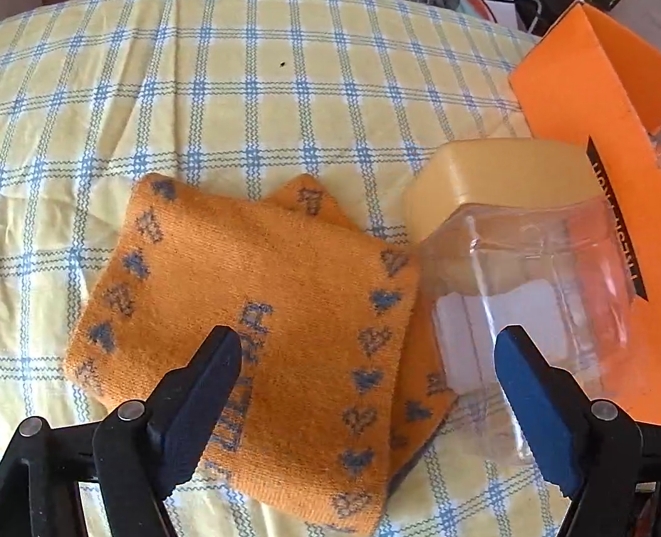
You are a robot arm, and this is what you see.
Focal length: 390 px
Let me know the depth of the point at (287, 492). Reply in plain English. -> The point at (287, 492) has a depth from the camera of 0.118 m.
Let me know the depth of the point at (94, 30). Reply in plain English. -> The point at (94, 30) has a depth from the camera of 0.177 m.
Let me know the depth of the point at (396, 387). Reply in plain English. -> The point at (396, 387) has a depth from the camera of 0.154 m.
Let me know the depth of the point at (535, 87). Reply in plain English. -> The point at (535, 87) has a depth from the camera of 0.226 m.
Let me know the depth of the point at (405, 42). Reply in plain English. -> The point at (405, 42) has a depth from the camera of 0.238 m.
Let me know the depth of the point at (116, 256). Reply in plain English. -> The point at (116, 256) has a depth from the camera of 0.138 m.
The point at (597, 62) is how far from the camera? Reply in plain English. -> The point at (597, 62) has a depth from the camera of 0.160 m.
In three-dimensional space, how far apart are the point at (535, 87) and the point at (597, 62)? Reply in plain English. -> Straight-line distance, the point at (535, 87) to the point at (597, 62): 0.068 m.
